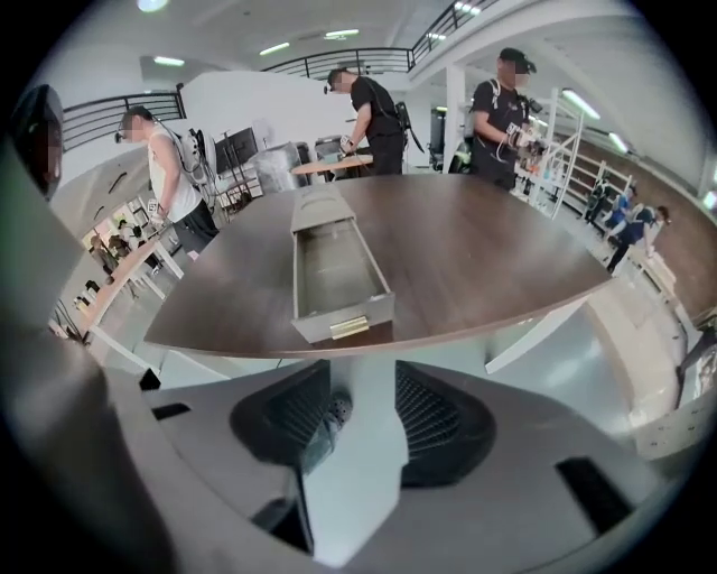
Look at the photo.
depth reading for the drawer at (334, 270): 27.9 centimetres
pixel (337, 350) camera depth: 19.6 centimetres
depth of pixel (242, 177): 299.5 centimetres
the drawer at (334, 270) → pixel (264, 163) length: 283.9 centimetres
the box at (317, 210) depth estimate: 32.2 centimetres
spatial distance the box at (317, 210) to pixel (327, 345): 26.0 centimetres
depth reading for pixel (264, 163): 202.3 centimetres
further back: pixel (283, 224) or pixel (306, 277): pixel (283, 224)
